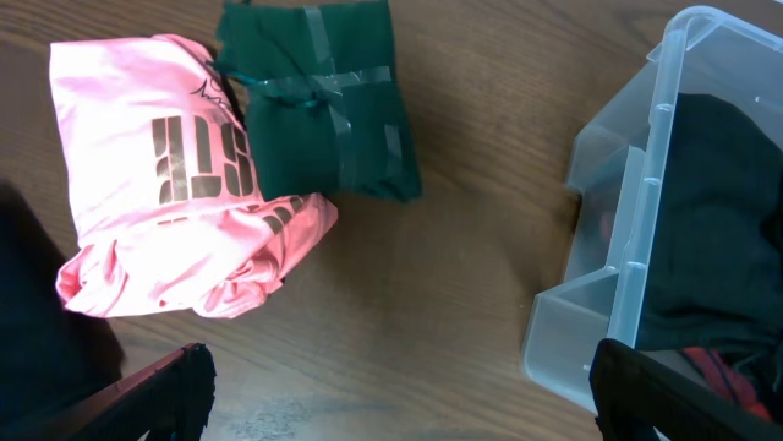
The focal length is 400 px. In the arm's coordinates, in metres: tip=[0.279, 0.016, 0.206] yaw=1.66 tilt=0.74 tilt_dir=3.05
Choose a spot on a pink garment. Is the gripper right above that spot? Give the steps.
Pink garment: at (189, 245)
Spot straight below the gripper: (345, 339)
Offset right in the picture ~ -0.107 m
Offset up in the picture ~ 0.059 m
Picture right, in the arm's axes = (cos(yaw), sin(yaw)) = (cos(1.66), sin(1.66)) = (-0.089, 0.996)
Picture up, in the arm's axes = (-sin(yaw), cos(yaw)) = (-0.996, -0.089)
Move = offset right * picture right + offset up * picture up = -0.107 * (-0.089, 0.996) + 0.059 * (-0.996, -0.089) = (-0.049, -0.112) m
New position = tip + move = (0.279, 0.016) + (-0.049, -0.112) = (0.230, -0.096) m
Length of the move = sqrt((-0.049)**2 + (-0.112)**2) = 0.122 m
Lined up (within 0.02 m)? 0.122 >= 0.02, so no
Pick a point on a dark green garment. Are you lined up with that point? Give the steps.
Dark green garment: at (713, 294)
Spot straight below the gripper: (345, 339)
Offset right in the picture ~ 0.242 m
Offset up in the picture ~ 0.032 m
Picture right, in the arm's axes = (cos(yaw), sin(yaw)) = (cos(1.66), sin(1.66)) = (-0.089, 0.996)
Picture up, in the arm's axes = (-sin(yaw), cos(yaw)) = (-0.996, -0.089)
Move = offset right * picture right + offset up * picture up = 0.242 * (-0.089, 0.996) + 0.032 * (-0.996, -0.089) = (-0.053, 0.238) m
New position = tip + move = (0.279, 0.016) + (-0.053, 0.238) = (0.226, 0.254) m
Length of the move = sqrt((-0.053)**2 + 0.238**2) = 0.244 m
Lined up (within 0.02 m)? 0.244 >= 0.02, so no
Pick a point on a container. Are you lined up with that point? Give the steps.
Container: at (716, 56)
Spot straight below the gripper: (345, 339)
Offset right in the picture ~ 0.240 m
Offset up in the picture ~ 0.190 m
Picture right, in the arm's axes = (cos(yaw), sin(yaw)) = (cos(1.66), sin(1.66)) = (-0.089, 0.996)
Picture up, in the arm's axes = (-sin(yaw), cos(yaw)) = (-0.996, -0.089)
Move = offset right * picture right + offset up * picture up = 0.240 * (-0.089, 0.996) + 0.190 * (-0.996, -0.089) = (-0.211, 0.222) m
New position = tip + move = (0.279, 0.016) + (-0.211, 0.222) = (0.068, 0.238) m
Length of the move = sqrt((-0.211)**2 + 0.222**2) = 0.306 m
Lined up (within 0.02 m)? 0.306 >= 0.02, so no
